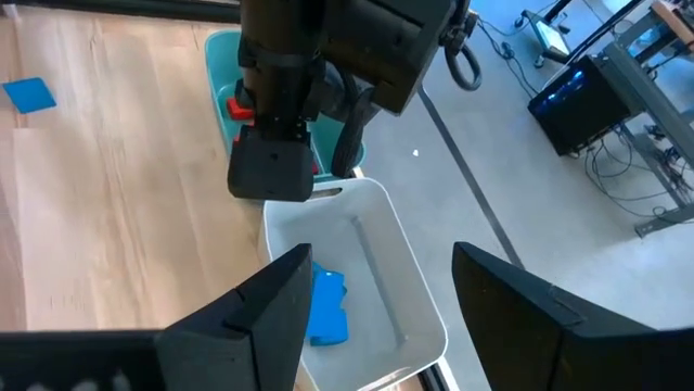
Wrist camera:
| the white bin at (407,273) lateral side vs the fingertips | right |
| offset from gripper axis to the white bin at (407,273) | right: 4.5 centimetres, then down: 15.1 centimetres |
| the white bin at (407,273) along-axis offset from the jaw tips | 22.5 centimetres |
